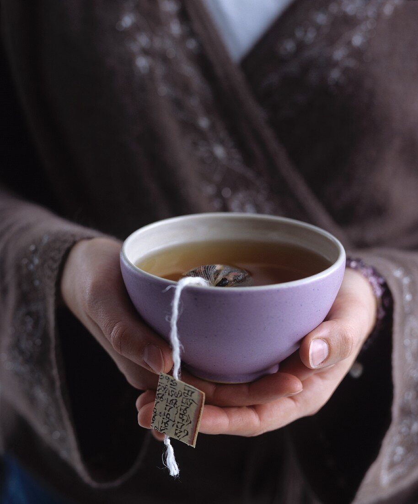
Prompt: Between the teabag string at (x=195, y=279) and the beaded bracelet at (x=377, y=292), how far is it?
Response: 17.0 centimeters

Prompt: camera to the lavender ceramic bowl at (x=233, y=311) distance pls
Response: 30.0 centimeters

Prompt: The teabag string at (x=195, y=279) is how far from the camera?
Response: 31.0 centimeters

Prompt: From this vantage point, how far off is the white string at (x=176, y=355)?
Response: 32.1 centimeters

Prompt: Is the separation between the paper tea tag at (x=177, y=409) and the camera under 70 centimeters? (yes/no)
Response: yes

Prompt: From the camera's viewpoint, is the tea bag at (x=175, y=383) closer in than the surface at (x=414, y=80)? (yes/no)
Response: yes

